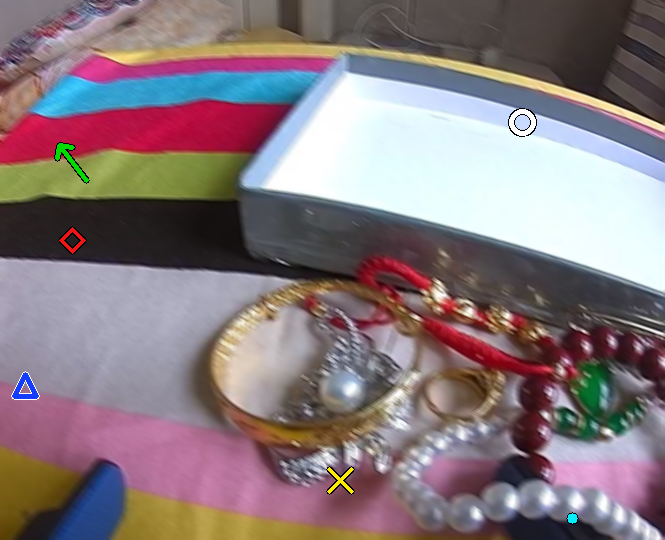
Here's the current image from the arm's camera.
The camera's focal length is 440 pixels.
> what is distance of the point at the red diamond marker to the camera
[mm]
About 175 mm from the camera.
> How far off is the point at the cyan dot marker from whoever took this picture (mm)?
The camera is 73 mm from the point at the cyan dot marker.
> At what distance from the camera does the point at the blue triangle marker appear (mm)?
122 mm.
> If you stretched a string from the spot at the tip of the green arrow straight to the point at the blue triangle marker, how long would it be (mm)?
About 191 mm, straight-line.
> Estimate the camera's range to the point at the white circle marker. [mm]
Roughly 255 mm from the viewpoint.
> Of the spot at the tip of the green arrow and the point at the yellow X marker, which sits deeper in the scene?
The spot at the tip of the green arrow, by depth.
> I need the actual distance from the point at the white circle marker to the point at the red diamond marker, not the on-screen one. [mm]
About 263 mm apart.
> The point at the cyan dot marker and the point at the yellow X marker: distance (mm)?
61 mm
